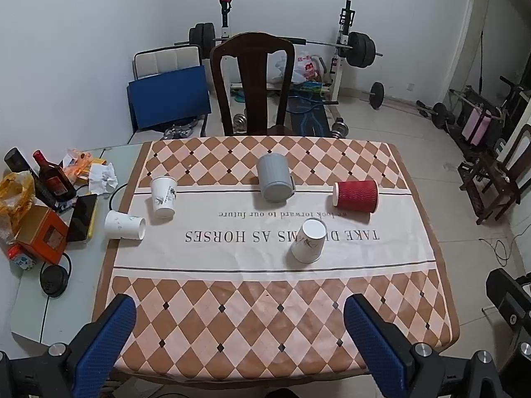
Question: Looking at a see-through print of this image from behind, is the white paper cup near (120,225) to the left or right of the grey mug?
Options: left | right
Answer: right

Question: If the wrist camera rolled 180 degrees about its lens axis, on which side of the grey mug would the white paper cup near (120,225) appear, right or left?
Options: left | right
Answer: right

